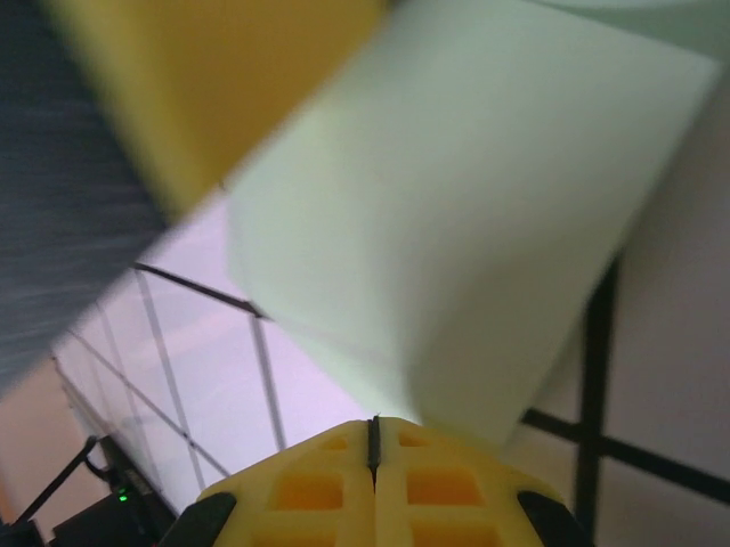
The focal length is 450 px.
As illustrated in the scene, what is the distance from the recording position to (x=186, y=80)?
42mm

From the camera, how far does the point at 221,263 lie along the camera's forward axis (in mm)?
146

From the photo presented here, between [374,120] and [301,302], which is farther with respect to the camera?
[301,302]

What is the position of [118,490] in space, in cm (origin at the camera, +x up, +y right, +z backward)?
(-18.1, -21.1, -38.1)

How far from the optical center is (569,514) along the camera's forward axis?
0.188 ft

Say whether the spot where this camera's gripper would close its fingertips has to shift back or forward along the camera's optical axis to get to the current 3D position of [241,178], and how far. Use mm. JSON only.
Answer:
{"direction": "forward", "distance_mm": 28}

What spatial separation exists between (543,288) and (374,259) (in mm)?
36

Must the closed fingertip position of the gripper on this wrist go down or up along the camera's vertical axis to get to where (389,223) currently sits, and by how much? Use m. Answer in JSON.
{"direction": "up", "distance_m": 0.045}

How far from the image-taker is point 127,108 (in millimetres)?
41

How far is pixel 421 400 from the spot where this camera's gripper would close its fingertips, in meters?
0.014

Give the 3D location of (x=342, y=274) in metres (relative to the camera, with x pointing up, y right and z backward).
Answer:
(0.001, -0.005, -0.104)

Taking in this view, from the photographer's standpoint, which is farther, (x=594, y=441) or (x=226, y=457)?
(x=226, y=457)

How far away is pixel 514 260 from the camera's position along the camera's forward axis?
72 millimetres

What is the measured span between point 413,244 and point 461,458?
0.126ft

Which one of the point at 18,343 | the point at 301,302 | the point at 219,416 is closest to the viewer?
the point at 18,343

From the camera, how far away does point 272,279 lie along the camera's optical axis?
0.127m

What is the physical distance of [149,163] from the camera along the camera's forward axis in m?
0.043

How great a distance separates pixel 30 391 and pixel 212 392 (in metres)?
0.534

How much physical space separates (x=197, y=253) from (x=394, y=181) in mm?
97

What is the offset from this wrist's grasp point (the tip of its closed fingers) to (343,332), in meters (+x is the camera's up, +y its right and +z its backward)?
(0.021, -0.007, -0.018)

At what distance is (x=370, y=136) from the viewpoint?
85 millimetres

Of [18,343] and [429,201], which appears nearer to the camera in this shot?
[18,343]

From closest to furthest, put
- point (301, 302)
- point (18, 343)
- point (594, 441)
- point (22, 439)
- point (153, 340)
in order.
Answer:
point (18, 343), point (594, 441), point (301, 302), point (153, 340), point (22, 439)

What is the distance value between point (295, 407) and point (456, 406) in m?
0.066

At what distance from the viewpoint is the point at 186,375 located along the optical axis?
0.688 feet

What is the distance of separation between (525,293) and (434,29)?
0.044 meters

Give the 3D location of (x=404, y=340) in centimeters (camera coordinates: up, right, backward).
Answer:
(-1.3, 0.8, -9.6)
